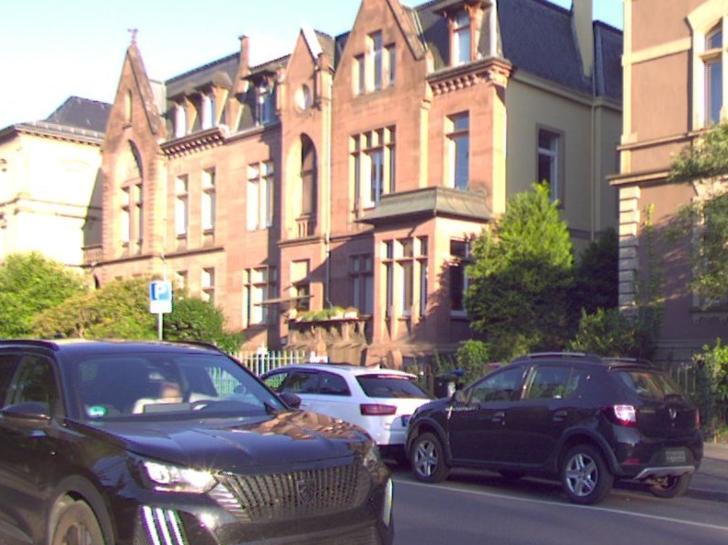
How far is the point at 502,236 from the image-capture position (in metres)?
24.2

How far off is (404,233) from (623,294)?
776 cm

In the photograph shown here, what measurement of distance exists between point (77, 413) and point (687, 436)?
6.49 meters

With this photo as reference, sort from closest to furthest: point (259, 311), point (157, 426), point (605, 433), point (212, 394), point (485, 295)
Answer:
1. point (157, 426)
2. point (212, 394)
3. point (605, 433)
4. point (485, 295)
5. point (259, 311)

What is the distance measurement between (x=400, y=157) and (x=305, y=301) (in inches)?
289

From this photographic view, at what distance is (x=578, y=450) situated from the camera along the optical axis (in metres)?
9.48

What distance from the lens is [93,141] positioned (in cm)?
5853

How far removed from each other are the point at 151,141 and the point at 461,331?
22143 millimetres

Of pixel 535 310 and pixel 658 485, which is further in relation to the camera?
pixel 535 310

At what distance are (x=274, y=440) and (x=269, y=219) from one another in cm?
3307

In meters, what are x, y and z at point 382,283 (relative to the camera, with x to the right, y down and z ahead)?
(0.62, 0.32, 28.22)

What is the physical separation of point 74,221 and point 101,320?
22.3 m

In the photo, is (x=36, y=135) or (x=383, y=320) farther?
(x=36, y=135)

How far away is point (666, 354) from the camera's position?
2049cm

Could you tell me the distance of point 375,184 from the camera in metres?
34.7

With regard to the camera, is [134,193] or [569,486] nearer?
[569,486]

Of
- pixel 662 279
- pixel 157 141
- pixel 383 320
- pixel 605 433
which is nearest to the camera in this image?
pixel 605 433

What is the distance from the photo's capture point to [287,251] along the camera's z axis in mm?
34971

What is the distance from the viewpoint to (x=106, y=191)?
4752cm

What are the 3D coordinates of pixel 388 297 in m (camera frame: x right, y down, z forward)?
(0.80, 0.74, 28.23)

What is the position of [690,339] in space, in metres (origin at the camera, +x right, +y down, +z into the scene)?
(7.47, 1.47, 20.19)

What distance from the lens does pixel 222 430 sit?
5.35 metres

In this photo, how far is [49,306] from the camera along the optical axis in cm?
4112
